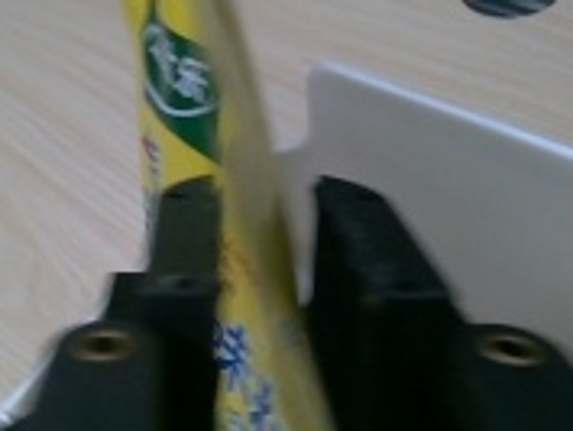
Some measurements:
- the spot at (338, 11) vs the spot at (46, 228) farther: spot at (338, 11)
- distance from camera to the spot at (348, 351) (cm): 8.4
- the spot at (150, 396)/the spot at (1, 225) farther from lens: spot at (1, 225)
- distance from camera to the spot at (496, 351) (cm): 7.5
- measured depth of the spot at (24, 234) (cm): 33.0
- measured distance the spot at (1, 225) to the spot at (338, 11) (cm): 21.2
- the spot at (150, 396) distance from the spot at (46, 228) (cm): 28.5
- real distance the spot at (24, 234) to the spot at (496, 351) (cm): 29.5
